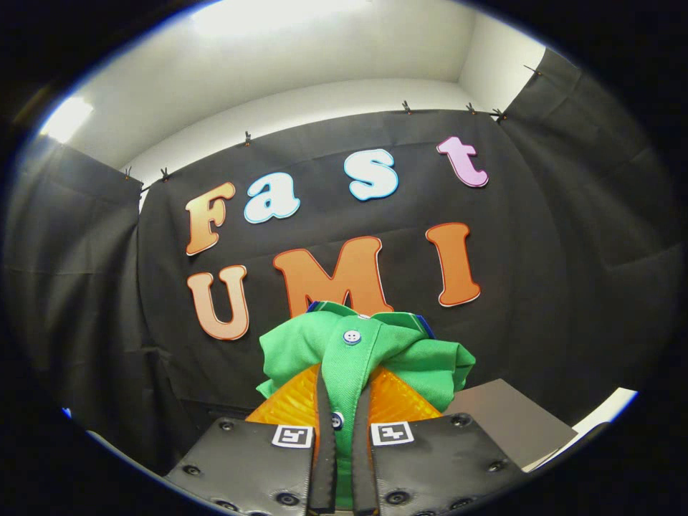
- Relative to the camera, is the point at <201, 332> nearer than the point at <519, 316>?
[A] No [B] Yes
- [A] No
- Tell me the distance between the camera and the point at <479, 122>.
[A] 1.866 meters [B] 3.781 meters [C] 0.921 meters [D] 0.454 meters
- [C] 0.921 meters
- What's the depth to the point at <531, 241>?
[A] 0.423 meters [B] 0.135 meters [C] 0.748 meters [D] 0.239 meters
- [C] 0.748 meters
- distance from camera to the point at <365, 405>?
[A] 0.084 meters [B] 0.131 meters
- [A] 0.084 meters
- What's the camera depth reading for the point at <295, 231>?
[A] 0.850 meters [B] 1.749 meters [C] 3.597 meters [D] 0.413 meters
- [A] 0.850 meters
